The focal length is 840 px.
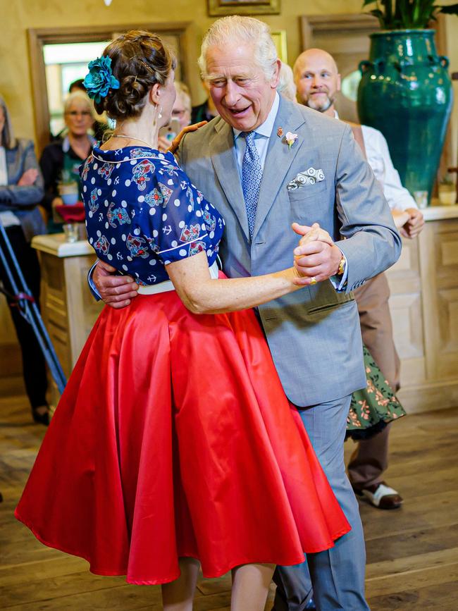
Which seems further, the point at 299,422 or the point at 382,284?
the point at 382,284

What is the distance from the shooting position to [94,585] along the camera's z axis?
2816 millimetres

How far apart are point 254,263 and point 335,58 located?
491 centimetres

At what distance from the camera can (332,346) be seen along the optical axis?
2143 millimetres

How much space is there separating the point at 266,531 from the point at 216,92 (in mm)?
1063

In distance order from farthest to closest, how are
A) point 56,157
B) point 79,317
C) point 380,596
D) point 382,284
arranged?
point 56,157 > point 79,317 > point 382,284 > point 380,596

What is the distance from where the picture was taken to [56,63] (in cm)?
616

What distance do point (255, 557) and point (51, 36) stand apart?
5010 mm

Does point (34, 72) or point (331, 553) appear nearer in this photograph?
point (331, 553)

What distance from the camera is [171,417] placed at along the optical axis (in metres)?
1.98

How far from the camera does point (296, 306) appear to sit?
213cm

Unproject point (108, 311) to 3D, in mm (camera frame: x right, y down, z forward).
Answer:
(-314, 16, 2168)

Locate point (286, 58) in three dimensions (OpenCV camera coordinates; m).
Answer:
(0.44, -1.88, 6.38)

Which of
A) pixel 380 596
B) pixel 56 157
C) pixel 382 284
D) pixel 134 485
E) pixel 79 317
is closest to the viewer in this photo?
pixel 134 485

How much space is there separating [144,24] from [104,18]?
296mm

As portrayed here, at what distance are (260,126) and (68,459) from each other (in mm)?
980

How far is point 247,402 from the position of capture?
1958 mm

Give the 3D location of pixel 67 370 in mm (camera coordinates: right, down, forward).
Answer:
(-842, 338, 4352)

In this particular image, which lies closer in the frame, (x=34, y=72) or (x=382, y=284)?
(x=382, y=284)

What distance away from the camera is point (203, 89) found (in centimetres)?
639

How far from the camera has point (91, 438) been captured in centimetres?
210

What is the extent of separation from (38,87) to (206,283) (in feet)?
15.2

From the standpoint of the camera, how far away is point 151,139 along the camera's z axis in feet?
6.59
